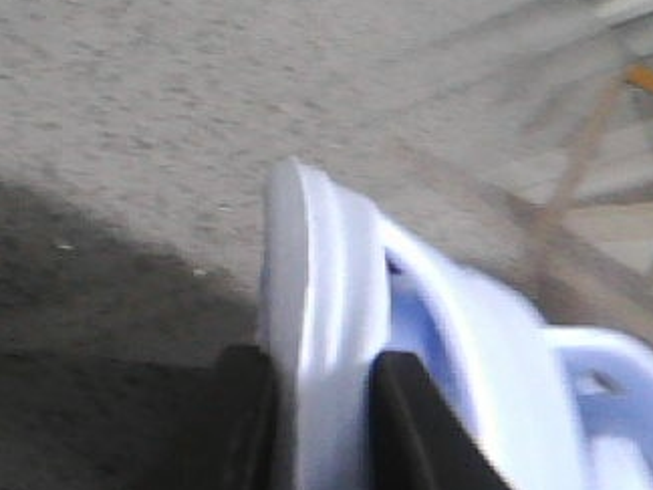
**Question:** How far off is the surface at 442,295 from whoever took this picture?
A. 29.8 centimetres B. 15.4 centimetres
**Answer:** B. 15.4 centimetres

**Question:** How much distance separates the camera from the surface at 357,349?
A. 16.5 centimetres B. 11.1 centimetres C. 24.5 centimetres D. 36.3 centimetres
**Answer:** B. 11.1 centimetres

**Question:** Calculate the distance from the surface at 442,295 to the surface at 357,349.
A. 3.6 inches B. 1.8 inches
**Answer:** B. 1.8 inches

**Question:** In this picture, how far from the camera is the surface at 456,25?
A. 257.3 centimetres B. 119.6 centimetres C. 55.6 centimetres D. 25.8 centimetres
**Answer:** C. 55.6 centimetres

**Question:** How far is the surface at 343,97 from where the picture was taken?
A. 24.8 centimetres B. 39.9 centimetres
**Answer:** B. 39.9 centimetres

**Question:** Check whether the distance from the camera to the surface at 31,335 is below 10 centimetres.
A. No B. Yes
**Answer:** A. No

